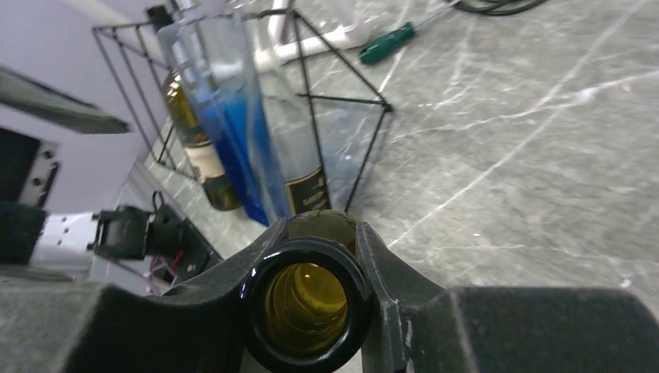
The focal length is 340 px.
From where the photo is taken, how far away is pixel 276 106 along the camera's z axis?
1.143 feet

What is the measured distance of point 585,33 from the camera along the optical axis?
35.6cm

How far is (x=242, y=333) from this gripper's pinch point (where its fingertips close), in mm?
83

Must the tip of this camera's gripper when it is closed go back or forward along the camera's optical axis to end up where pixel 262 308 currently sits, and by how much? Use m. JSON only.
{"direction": "back", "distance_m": 0.064}

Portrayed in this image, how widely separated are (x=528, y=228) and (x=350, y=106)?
0.939 ft

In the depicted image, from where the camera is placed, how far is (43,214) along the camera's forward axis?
230 mm

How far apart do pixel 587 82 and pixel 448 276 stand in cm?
24.8

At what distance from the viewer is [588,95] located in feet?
1.12

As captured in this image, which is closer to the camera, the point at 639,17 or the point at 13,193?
the point at 13,193

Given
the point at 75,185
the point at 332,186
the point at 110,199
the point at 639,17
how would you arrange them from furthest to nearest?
the point at 110,199 → the point at 75,185 → the point at 332,186 → the point at 639,17

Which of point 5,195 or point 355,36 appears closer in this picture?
point 5,195

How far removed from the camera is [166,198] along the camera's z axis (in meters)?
0.71

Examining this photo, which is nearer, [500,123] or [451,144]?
[500,123]

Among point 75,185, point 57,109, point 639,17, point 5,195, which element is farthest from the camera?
point 75,185

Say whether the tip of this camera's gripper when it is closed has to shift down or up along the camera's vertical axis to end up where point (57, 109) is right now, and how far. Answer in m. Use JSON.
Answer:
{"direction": "up", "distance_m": 0.061}

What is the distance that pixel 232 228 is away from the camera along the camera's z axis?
58.1 centimetres

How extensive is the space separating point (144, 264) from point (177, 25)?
528mm

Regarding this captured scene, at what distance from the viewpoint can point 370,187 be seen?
45.3cm

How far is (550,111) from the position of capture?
1.169ft

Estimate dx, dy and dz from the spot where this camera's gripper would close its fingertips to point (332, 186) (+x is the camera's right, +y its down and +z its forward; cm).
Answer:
(0.2, -1.7, 33.5)

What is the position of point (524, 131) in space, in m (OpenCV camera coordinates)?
(0.207, -0.058, 0.365)

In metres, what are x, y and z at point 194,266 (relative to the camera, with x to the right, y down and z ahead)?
(-0.250, 0.144, 0.595)

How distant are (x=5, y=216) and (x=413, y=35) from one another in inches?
18.26

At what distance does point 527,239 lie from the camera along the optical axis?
34.0cm

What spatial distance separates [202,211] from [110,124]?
0.46m

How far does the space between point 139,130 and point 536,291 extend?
89.6 centimetres

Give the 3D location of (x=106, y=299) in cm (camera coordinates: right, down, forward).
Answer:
(-2.3, 1.2, 3.4)
